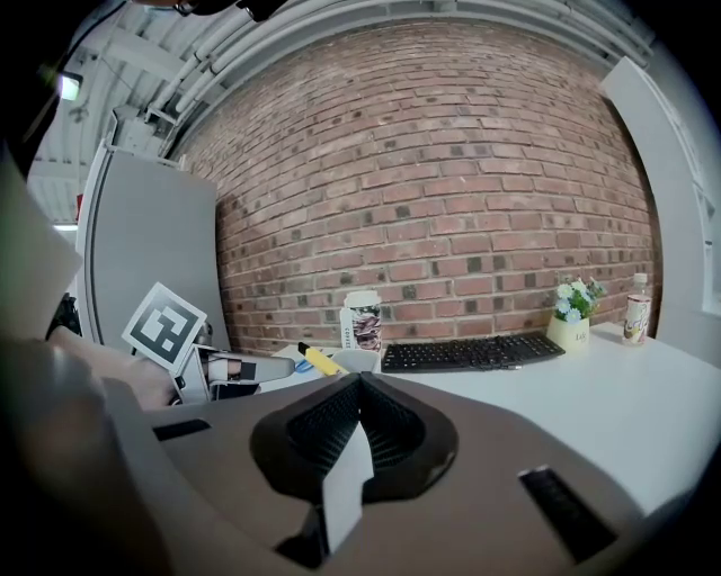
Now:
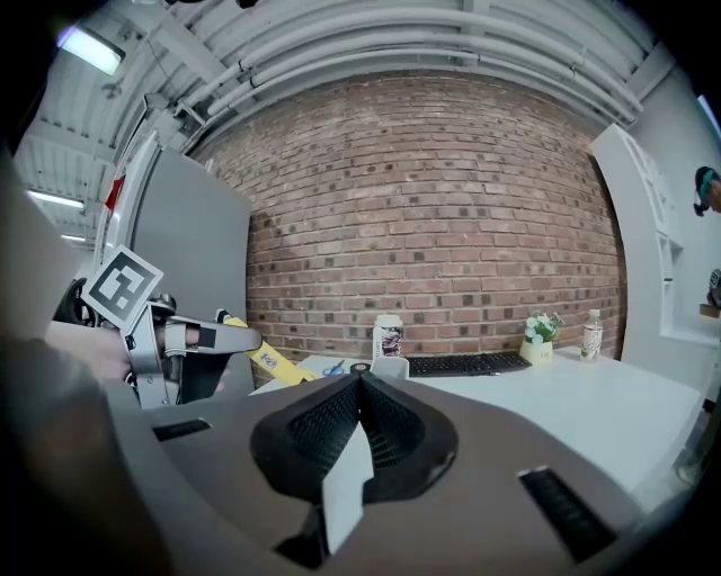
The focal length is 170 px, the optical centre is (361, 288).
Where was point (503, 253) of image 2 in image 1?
[516, 200]
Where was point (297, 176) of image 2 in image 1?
[261, 148]
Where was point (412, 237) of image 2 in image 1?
[392, 189]
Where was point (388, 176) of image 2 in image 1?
[356, 124]
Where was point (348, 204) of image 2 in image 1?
[312, 164]
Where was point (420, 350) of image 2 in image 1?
[414, 334]
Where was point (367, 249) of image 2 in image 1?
[337, 211]
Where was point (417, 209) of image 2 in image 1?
[395, 154]
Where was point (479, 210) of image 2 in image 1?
[477, 148]
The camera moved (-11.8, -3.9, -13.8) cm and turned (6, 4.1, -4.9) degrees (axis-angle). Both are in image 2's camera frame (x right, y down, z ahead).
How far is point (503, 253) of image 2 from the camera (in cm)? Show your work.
Same point in image 1: (516, 200)
Lens distortion: too large to triangulate
Depth by eye ~ 55.3 cm
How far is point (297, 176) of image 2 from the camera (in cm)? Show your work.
Same point in image 1: (261, 148)
Lens distortion: too large to triangulate
Depth by eye ~ 74.0 cm
